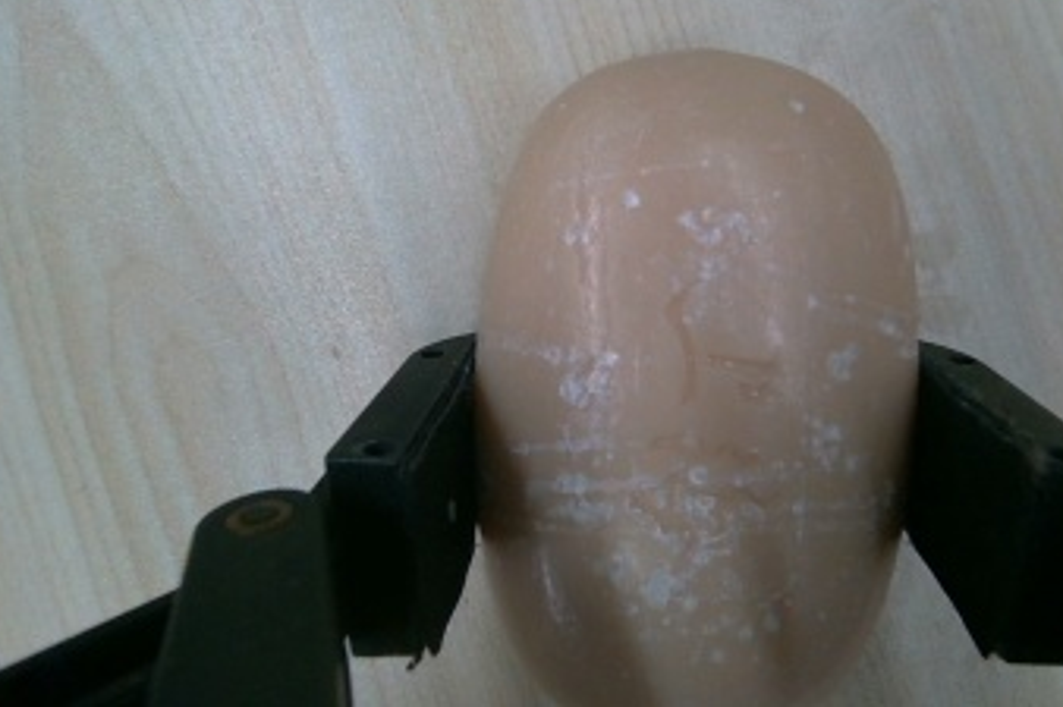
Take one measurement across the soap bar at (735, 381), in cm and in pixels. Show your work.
True span ~ 5.1 cm
Edge pixels: (480, 369), (914, 390)
Span in the image = sqrt((914 - 480)**2 + (390 - 369)**2) = 435 px
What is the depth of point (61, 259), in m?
0.104
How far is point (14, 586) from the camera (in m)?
0.107
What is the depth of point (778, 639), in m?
0.073
